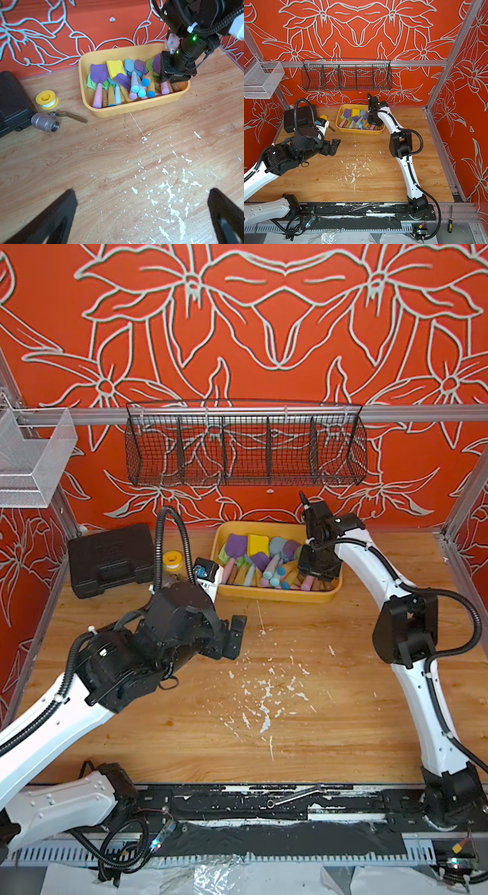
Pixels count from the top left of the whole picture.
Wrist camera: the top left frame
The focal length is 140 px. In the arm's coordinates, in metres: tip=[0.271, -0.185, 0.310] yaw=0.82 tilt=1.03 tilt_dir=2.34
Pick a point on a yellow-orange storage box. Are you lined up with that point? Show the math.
Yellow-orange storage box: pixel (134, 106)
Where the gripper would land if lowered straight down: (131, 205)
Offset right in the picture ≈ -0.002 m
Offset up in the picture ≈ 0.248 m
Picture right, in the arm's axes = (cos(yaw), sin(yaw)) = (cos(0.82), sin(0.82)) = (0.682, 0.731)
Picture up, in the arm's axes = (-sin(yaw), cos(yaw)) = (-0.731, 0.682)
Move = offset right × picture right + offset up × picture up = -0.002 × (0.682, 0.731) + 0.248 × (-0.731, 0.682) = (-0.183, 0.168) m
New position = tip + move = (0.271, -0.185) + (-0.183, 0.168) = (0.088, -0.017) m
Length of the move = √((-0.183)² + 0.168²) = 0.248 m
Lined up (within 0.02 m)? 0.248 ≥ 0.02, so no
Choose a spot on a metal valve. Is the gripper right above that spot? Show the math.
Metal valve: pixel (45, 122)
Where the gripper would land if lowered straight down: (131, 205)
Offset right in the picture ≈ -0.250 m
Offset up in the picture ≈ 0.186 m
Picture right, in the arm's axes = (cos(yaw), sin(yaw)) = (cos(0.82), sin(0.82)) = (0.682, 0.731)
Picture up, in the arm's axes = (-sin(yaw), cos(yaw)) = (-0.731, 0.682)
Move = offset right × picture right + offset up × picture up = -0.250 × (0.682, 0.731) + 0.186 × (-0.731, 0.682) = (-0.306, -0.056) m
New position = tip + move = (0.271, -0.185) + (-0.306, -0.056) = (-0.035, -0.241) m
Length of the move = √((-0.306)² + (-0.056)²) = 0.311 m
Lined up (within 0.02 m)? 0.311 ≥ 0.02, so no
